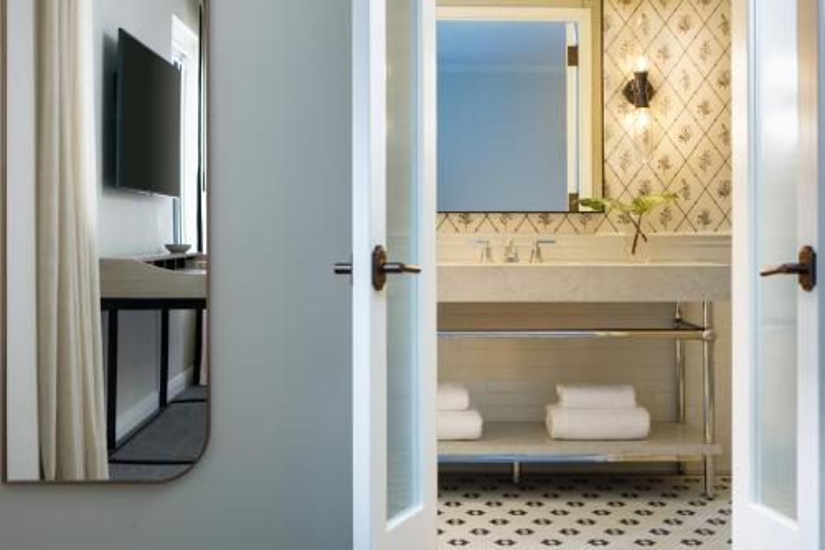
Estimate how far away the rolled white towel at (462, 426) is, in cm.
360.2
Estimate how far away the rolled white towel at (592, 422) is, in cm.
363.7
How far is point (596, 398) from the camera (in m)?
3.674
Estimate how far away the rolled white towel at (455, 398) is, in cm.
364.1
